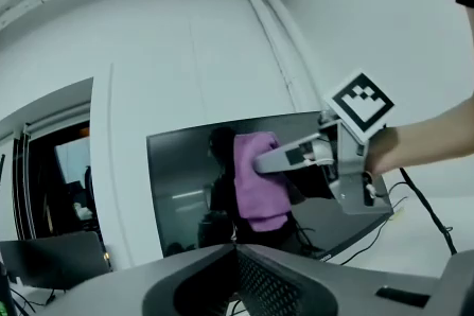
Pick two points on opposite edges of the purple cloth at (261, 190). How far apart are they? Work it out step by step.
Real size ≈ 15.1 cm
Opposite edges: (254, 134), (267, 230)
Size in the image = √((267 - 254)² + (230 - 134)²) = 97 px
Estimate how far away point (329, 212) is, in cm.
33.9
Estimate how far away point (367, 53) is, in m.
0.653
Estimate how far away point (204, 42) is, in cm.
84.5
